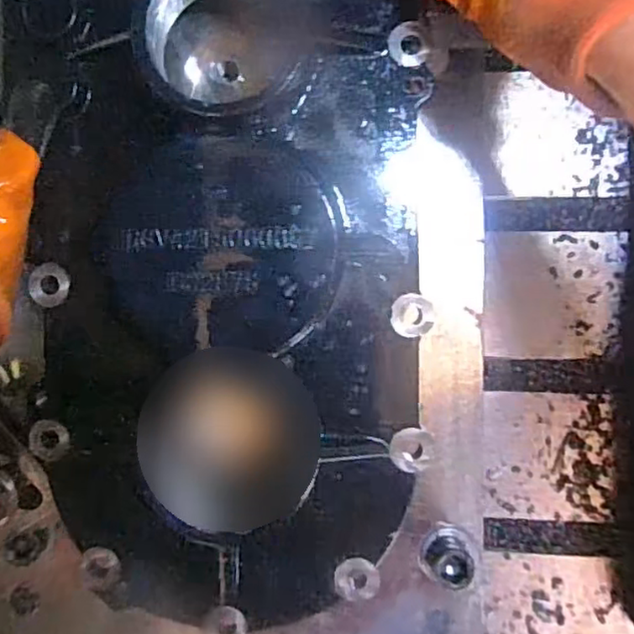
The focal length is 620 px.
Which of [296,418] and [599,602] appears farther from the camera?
[599,602]

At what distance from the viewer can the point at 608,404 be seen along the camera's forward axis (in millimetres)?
425

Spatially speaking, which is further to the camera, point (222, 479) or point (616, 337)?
point (616, 337)

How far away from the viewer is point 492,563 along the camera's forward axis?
43.0 centimetres

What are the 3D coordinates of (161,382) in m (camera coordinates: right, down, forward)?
(-0.087, 0.035, 0.344)

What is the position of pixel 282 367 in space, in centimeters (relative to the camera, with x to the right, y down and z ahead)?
(-2.0, 2.6, 34.3)

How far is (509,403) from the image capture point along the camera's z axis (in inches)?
16.59

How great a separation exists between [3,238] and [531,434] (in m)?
0.333

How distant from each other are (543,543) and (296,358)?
0.211 metres

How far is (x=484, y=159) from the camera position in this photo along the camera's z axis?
1.281 feet

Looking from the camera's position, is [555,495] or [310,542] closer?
[310,542]

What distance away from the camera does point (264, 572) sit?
355 millimetres

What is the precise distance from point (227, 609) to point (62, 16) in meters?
0.331

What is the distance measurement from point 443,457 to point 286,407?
0.104 metres

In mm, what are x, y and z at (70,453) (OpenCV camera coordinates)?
(-136, 74, 339)

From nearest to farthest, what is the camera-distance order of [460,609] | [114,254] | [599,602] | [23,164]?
[23,164]
[114,254]
[460,609]
[599,602]

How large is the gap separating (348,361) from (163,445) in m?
0.111

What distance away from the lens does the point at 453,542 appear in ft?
1.306

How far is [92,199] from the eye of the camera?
31.7cm

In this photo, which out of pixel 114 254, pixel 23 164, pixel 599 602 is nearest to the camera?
pixel 23 164

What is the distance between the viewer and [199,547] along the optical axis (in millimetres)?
352

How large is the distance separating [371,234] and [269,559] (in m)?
0.182

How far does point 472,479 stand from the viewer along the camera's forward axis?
1.298ft
